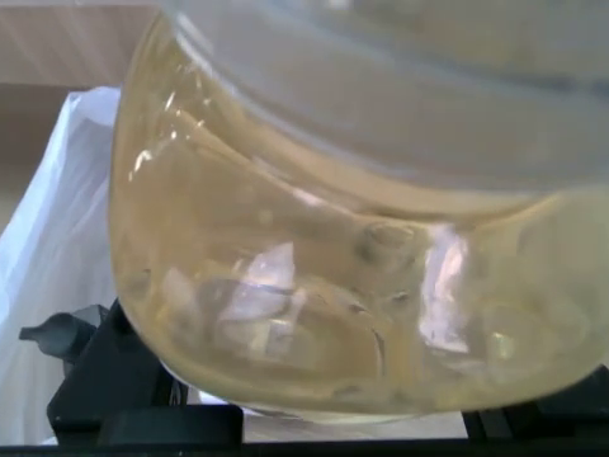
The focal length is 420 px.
Quick one: depth of pixel column 37, row 255? Roughly is fine. -> 13 inches
Quick one: depth of pixel column 86, row 296? Roughly is fine. -> 17 inches
Quick one: depth of pixel column 32, row 288? Roughly is fine. -> 13 inches
